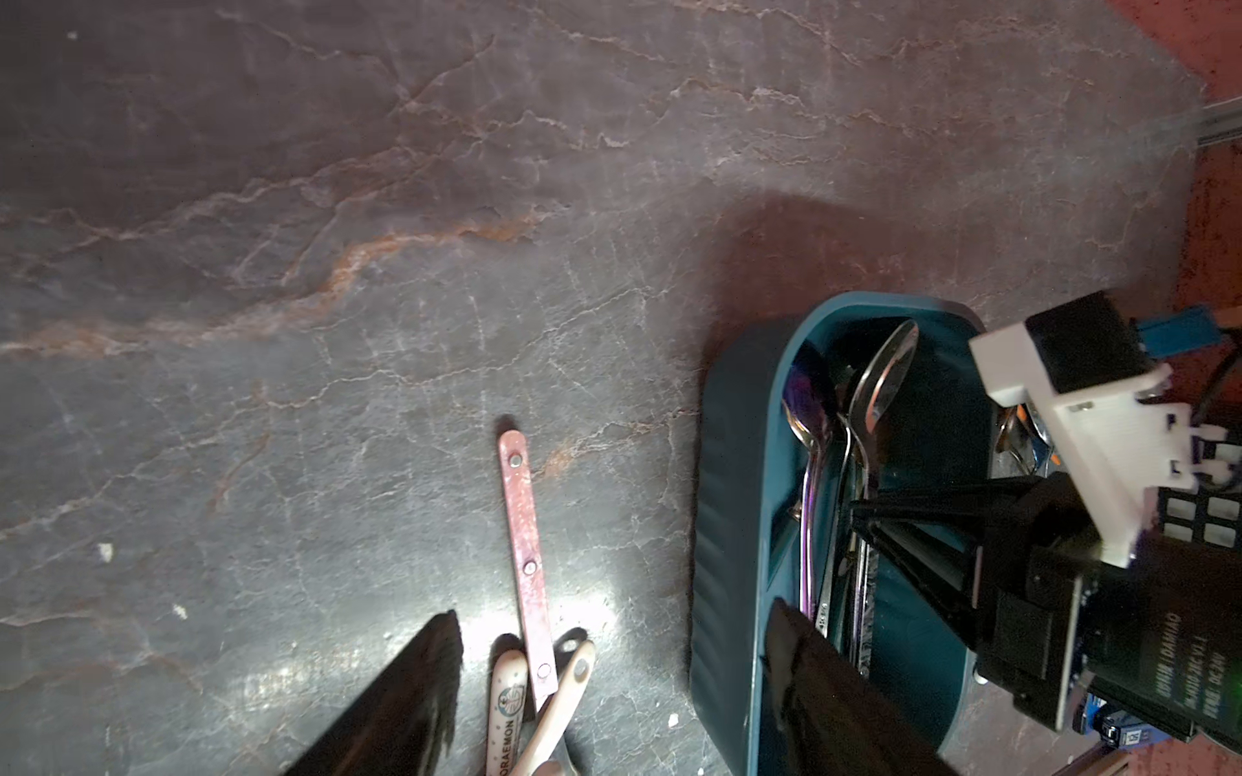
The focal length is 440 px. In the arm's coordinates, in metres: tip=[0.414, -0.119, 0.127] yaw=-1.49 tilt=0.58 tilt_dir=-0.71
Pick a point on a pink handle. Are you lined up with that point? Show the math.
Pink handle: at (527, 537)
Spot straight below the gripper: (515, 493)
Offset right in the picture ≈ 0.004 m
Offset up in the picture ≈ -0.019 m
Picture right, in the arm's axes = (cos(yaw), sin(yaw)) = (cos(-1.49), sin(-1.49)) = (0.081, -0.997)
Picture up, in the arm's axes = (-sin(yaw), cos(yaw)) = (0.997, 0.081)
Move = offset right · picture right + offset up · picture up = 0.004 · (0.081, -0.997) + (-0.019) · (0.997, 0.081) = (-0.019, -0.006) m
Target = tip + move = (0.414, -0.119) + (-0.019, -0.006) = (0.395, -0.125) m
Length of the move = √((-0.019)² + (-0.006)²) = 0.01992 m
Lined up (within 0.02 m)? 0.01992 < 0.02, so yes
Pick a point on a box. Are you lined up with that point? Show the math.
Box: at (732, 504)
Spot straight below the gripper: (515, 493)
Offset right in the picture ≈ 0.089 m
Offset up in the picture ≈ -0.008 m
Picture right, in the arm's axes = (cos(yaw), sin(yaw)) = (cos(-1.49), sin(-1.49)) = (0.081, -0.997)
Picture up, in the arm's axes = (-sin(yaw), cos(yaw)) = (0.997, 0.081)
Move = offset right · picture right + offset up · picture up = 0.089 · (0.081, -0.997) + (-0.008) · (0.997, 0.081) = (-0.001, -0.089) m
Target = tip + move = (0.414, -0.119) + (-0.001, -0.089) = (0.413, -0.208) m
Length of the move = √((-0.001)² + (-0.089)²) = 0.089 m
Lined up (within 0.02 m)? 0.089 ≥ 0.02, so no
